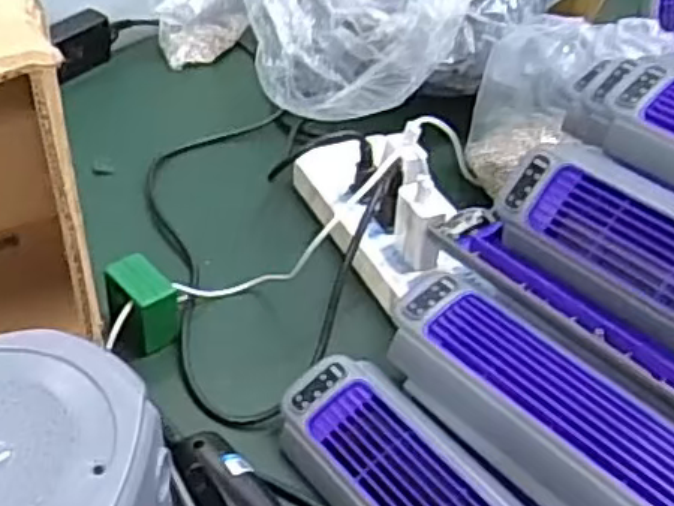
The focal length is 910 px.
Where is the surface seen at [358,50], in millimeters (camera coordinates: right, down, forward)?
(19, -187, 846)

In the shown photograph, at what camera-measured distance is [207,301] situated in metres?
0.718

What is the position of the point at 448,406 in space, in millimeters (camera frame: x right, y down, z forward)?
(70, 98, 578)

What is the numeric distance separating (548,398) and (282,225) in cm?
32.9

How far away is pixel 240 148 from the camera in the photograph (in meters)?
0.841

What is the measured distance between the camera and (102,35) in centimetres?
95.0

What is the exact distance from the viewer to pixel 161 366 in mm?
644

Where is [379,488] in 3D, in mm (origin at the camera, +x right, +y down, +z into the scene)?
(25, 142, 547)

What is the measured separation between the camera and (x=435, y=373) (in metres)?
0.580

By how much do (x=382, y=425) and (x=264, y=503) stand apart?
3.61 inches

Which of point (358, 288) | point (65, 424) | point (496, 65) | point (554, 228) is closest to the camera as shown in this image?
point (65, 424)

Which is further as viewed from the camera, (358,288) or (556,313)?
(358,288)

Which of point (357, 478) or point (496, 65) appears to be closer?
point (357, 478)

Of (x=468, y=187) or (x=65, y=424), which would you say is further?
(x=468, y=187)

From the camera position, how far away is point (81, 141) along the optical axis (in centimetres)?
97.5

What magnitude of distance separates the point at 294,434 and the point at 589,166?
0.886ft

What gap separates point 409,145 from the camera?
2.453ft

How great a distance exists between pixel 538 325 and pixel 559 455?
9.0 centimetres

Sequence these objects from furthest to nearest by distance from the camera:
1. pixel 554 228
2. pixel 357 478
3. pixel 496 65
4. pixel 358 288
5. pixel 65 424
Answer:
pixel 496 65, pixel 358 288, pixel 554 228, pixel 357 478, pixel 65 424

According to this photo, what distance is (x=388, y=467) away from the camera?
55.3 cm

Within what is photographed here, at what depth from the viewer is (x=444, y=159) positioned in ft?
2.639

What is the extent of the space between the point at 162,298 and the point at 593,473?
303mm

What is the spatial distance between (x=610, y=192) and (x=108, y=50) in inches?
23.24
